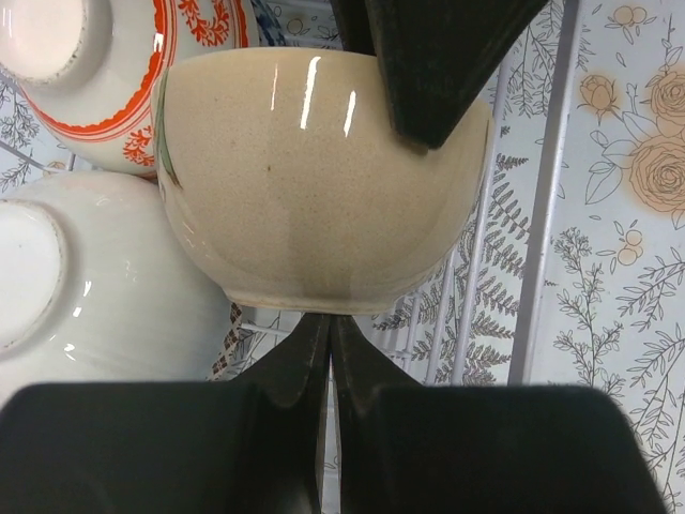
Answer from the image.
In the real scene, the red-patterned bowl at column 140, row 64 and the white bowl at column 97, row 278 are separated by 7.6 cm, point to point.
In reality, the beige bowl at column 322, row 193 is 9.1 cm wide.
Out of the red-patterned bowl at column 140, row 64 and the beige bowl at column 322, row 193, closest to the camera is the beige bowl.
From the viewpoint of this photo, the white bowl at column 97, row 278 is 14.5 cm away.
